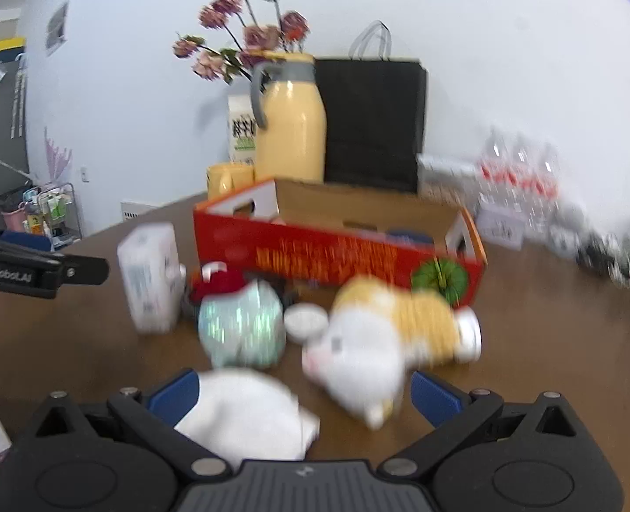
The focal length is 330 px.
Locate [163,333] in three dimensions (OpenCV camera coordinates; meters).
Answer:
(-0.137, 0.068, 0.266)

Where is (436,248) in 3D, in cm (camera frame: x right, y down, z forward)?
(19.3, -1.6, 49.3)

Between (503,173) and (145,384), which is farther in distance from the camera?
(503,173)

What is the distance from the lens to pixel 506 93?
0.562 metres

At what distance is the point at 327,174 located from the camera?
71.8cm

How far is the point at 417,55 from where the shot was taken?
2.040 ft

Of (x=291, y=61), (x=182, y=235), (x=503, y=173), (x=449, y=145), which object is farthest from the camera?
(x=449, y=145)

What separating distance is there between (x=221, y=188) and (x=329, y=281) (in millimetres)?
322

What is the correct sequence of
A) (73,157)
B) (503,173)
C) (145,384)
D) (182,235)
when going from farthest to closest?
(73,157) > (503,173) > (182,235) > (145,384)

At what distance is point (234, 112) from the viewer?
0.674 metres

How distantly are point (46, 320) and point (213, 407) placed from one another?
0.831 ft

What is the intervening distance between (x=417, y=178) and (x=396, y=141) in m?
0.085

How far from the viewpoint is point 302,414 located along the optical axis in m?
0.183

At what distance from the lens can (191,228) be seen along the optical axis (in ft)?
1.698

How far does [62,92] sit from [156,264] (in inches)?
77.17

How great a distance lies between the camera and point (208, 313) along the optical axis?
0.218 m

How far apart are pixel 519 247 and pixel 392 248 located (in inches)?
16.15

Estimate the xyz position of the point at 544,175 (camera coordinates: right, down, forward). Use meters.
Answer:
(0.482, -0.185, 0.550)

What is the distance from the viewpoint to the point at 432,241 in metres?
0.450

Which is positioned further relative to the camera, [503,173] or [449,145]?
[449,145]

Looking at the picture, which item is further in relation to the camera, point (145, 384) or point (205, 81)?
point (205, 81)

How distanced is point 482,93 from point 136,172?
1251 millimetres

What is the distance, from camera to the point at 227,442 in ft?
0.480
